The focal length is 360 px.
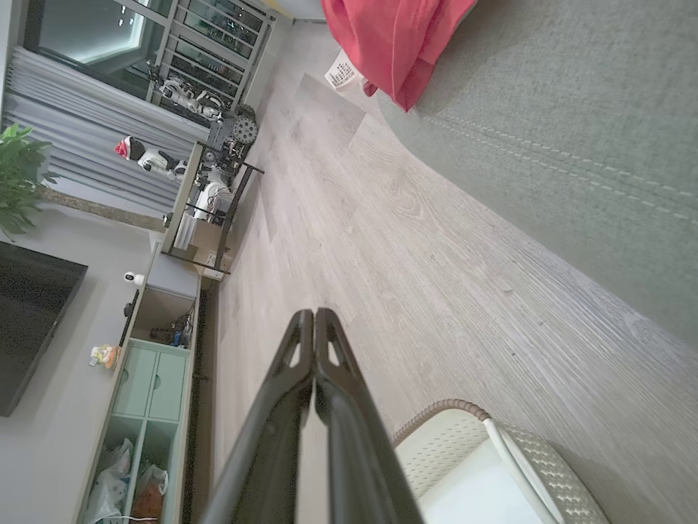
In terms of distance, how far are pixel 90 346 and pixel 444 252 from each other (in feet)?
7.486

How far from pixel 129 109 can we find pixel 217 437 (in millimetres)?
3210

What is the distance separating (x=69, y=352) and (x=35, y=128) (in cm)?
253.9

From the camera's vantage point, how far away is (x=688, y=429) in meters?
0.391

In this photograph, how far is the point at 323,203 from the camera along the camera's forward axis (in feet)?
4.576

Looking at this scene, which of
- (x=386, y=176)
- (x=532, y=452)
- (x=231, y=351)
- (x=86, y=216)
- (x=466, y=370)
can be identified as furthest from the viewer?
(x=86, y=216)

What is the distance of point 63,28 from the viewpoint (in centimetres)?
318.2

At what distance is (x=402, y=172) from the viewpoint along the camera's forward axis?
39.00 inches

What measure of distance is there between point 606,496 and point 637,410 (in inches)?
4.11

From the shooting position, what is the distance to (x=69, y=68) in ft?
10.483

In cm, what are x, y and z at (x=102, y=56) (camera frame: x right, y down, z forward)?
(-245.8, -206.4, 336.1)

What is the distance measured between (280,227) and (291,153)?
0.503 metres

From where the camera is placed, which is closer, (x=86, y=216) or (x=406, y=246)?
(x=406, y=246)

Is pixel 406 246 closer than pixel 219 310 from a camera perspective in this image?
Yes

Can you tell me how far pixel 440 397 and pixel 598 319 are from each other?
281 millimetres

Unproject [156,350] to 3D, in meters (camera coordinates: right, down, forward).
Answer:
(-1.032, 0.479, 1.859)

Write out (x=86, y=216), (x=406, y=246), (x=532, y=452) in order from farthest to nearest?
(x=86, y=216) > (x=406, y=246) > (x=532, y=452)

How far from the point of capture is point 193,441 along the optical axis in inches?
77.15

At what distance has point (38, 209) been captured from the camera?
106.55 inches

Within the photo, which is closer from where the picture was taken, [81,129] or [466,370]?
[466,370]

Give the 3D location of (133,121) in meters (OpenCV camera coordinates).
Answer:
(-2.096, -1.372, 3.329)

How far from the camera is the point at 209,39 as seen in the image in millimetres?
3467

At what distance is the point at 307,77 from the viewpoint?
2195 millimetres
